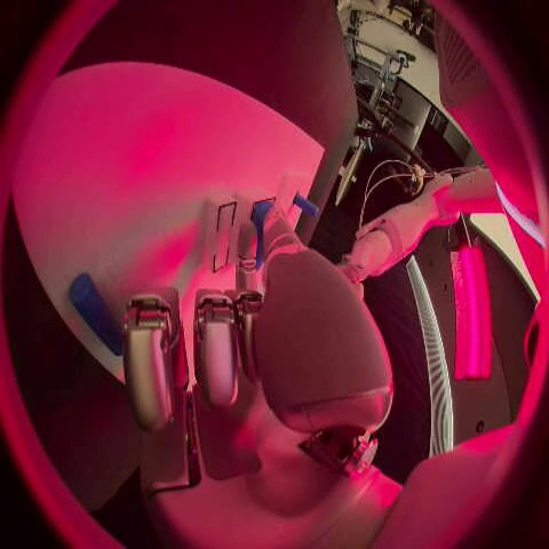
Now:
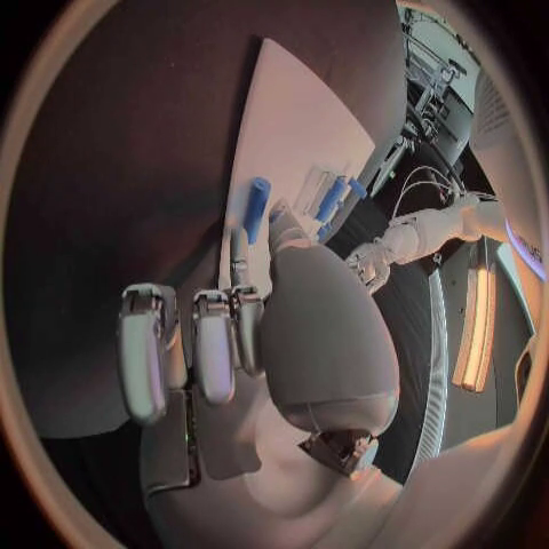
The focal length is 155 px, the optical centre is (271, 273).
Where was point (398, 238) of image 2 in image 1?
[367, 251]
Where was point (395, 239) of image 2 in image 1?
[363, 254]
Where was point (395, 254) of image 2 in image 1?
[366, 269]
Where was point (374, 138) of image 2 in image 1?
[320, 140]
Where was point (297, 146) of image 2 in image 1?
[145, 194]
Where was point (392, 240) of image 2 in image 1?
[361, 256]
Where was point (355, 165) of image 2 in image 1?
[298, 179]
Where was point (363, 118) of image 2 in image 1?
[290, 111]
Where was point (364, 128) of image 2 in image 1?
[297, 126]
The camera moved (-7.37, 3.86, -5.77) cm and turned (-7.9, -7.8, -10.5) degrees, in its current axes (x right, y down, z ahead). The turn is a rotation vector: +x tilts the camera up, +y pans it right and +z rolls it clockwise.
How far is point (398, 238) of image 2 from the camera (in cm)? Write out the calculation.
Match in image 1: (367, 251)
Lens distortion: too large to triangulate
Depth ≈ 35.0 cm
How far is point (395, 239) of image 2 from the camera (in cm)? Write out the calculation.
Match in image 1: (363, 254)
Lens distortion: too large to triangulate
Depth ≈ 35.6 cm
